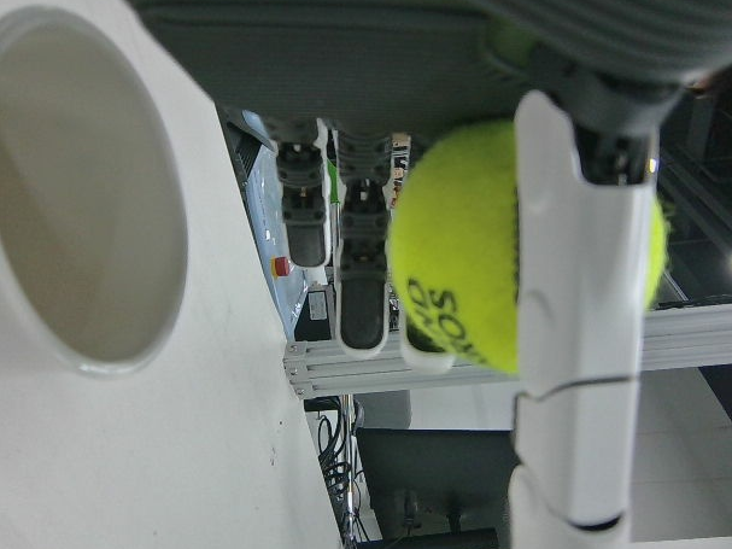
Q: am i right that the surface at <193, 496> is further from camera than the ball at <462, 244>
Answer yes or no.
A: yes
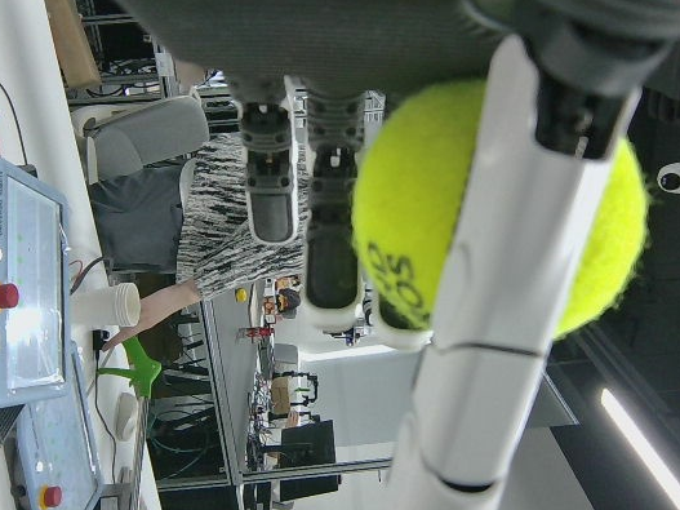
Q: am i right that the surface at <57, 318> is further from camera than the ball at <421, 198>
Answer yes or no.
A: yes
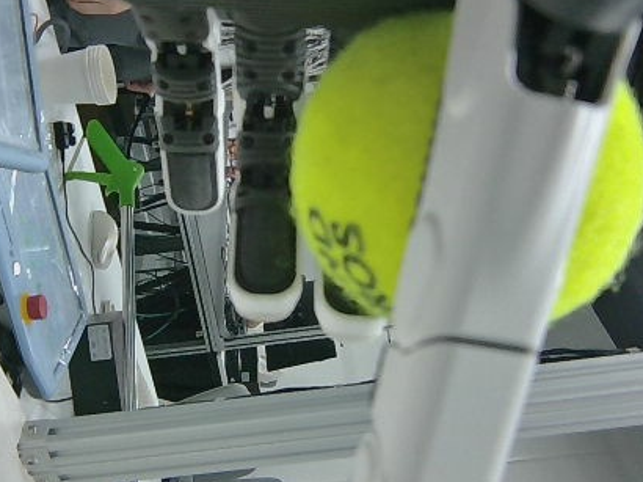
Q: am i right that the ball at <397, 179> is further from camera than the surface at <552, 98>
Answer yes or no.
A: yes
